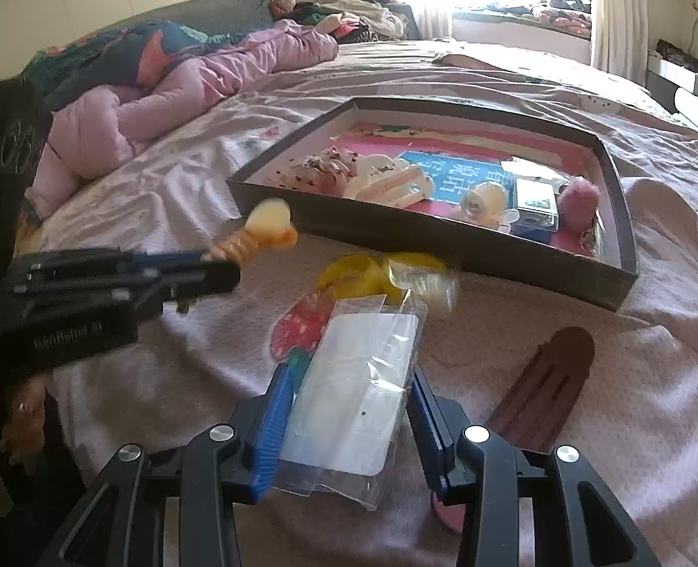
The brown comb-like clip seen at (x=548, y=384) to the pink quilt seen at (x=170, y=94), how far? 91.2 cm.
distance camera the white card seen at (x=356, y=399) 9.9 cm.
How far back from the lens is the spot at (x=292, y=77)? 66.3 cm.
Is the distance from the camera to the pink quilt seen at (x=170, y=94) smaller than the distance from the camera to the brown comb-like clip seen at (x=548, y=384)? Reply YES or NO. NO.
camera to the spot at (x=592, y=376) distance pls 12.0 cm.
Estimate depth: the tray seen at (x=455, y=244). 17.0 cm.
Which of the spot at (x=523, y=273) and the spot at (x=463, y=138) is at the front, depth-wise? The spot at (x=523, y=273).
